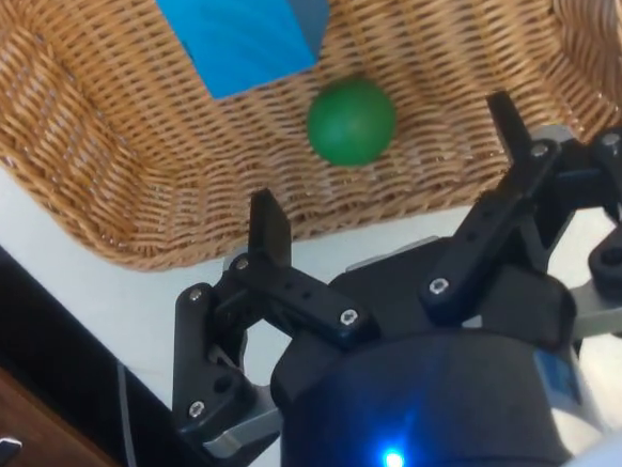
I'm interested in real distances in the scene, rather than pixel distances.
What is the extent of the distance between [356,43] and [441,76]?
4.6cm

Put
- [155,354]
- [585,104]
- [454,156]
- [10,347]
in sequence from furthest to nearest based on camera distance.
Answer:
[10,347], [155,354], [454,156], [585,104]

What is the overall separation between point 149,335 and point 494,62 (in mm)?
369

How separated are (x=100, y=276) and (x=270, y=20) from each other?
0.309 meters

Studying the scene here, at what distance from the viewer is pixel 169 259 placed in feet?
1.206

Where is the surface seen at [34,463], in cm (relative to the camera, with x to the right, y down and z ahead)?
(-37.0, 30.8, 86.8)

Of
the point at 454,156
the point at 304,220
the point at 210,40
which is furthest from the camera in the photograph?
the point at 304,220

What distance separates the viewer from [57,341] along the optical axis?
2.363 ft

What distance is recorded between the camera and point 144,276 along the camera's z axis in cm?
49.3

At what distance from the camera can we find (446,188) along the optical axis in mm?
314

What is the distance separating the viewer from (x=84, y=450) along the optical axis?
2.717 ft

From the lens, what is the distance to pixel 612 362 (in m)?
0.510

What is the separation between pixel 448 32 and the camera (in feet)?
0.996

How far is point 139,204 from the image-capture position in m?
0.383

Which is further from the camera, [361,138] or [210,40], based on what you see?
[361,138]

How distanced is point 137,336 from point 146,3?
1.059 feet

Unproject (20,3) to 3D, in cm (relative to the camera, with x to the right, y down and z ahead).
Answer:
(-14.1, -11.1, 31.9)

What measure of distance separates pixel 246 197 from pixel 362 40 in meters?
0.107

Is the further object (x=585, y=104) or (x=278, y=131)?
(x=278, y=131)

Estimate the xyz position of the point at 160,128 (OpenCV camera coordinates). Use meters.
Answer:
(-0.084, -0.059, 0.365)

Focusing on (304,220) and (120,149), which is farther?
(120,149)

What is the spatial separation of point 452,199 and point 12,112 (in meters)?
0.220

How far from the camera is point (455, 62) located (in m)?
0.315
